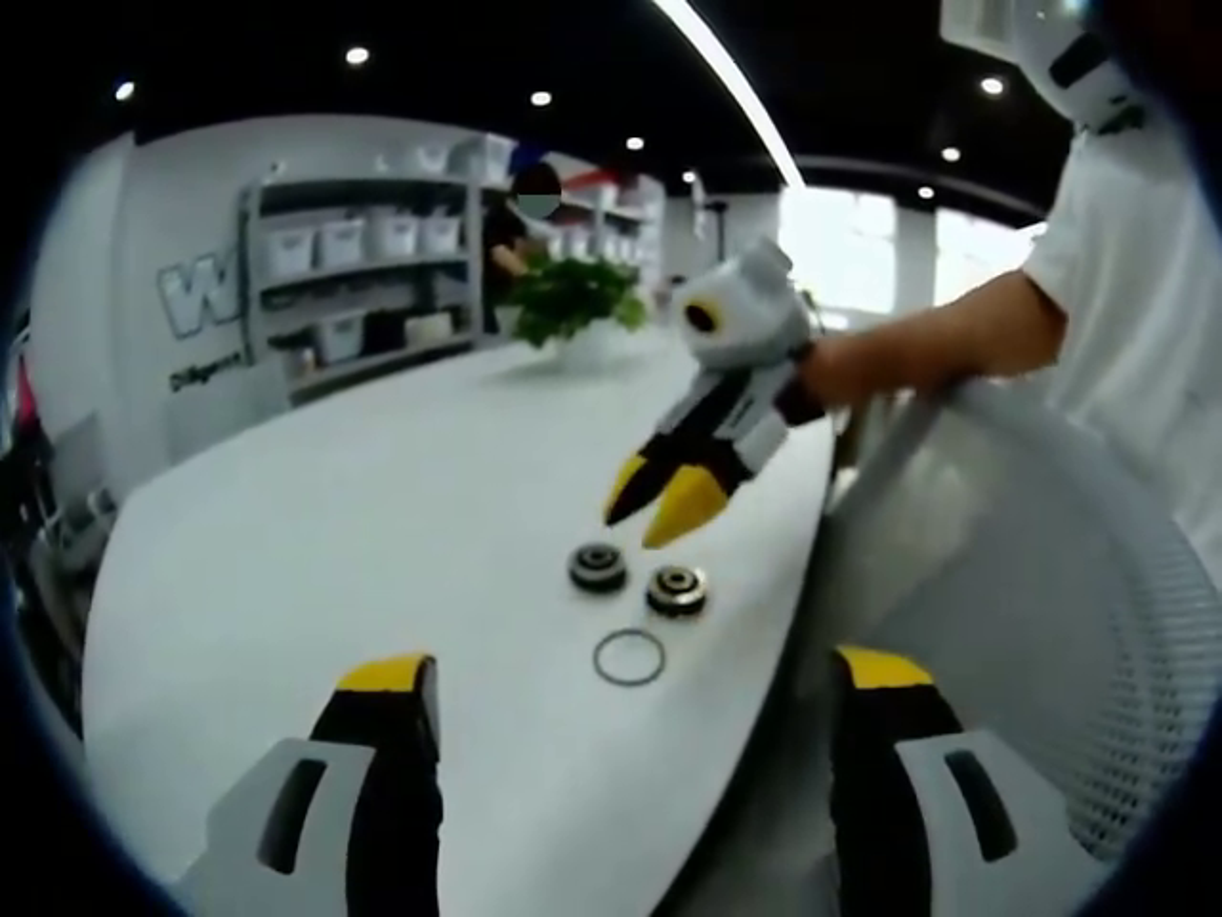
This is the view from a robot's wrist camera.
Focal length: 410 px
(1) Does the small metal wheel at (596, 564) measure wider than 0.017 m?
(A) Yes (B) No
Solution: A
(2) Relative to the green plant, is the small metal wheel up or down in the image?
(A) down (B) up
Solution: A
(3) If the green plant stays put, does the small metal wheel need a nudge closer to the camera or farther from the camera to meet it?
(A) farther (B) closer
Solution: A
